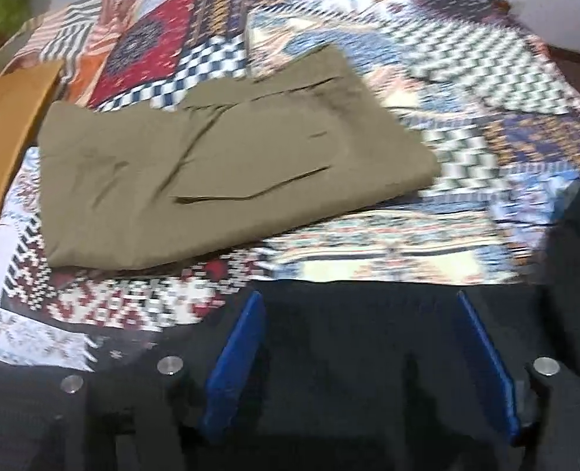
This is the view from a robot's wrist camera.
Q1. State how much farther from the camera point <89, 191> is than point <316, 350>. (Unit: m)
A1. 0.097 meters

Q2. Could you tell me how far apart point <214, 234> and point <487, 159> really are, in m?
A2. 0.246 meters

Q3. Could you figure out which of point <487, 159> and point <214, 234> is farther away?
A3. point <487, 159>

Q4. camera distance: point <297, 466> less than point <121, 91>?
A4. yes

Q5. Point <395, 426>: less than 0.4 meters from camera?
A5. yes

Q6. Please compute the straight-line distance between point <395, 426> and point <121, 91>. (Unit: m)
A6. 0.447 meters

Q7. How far apart, point to point, are point <89, 191> and point <297, 466>, in m?
A7. 0.253 meters

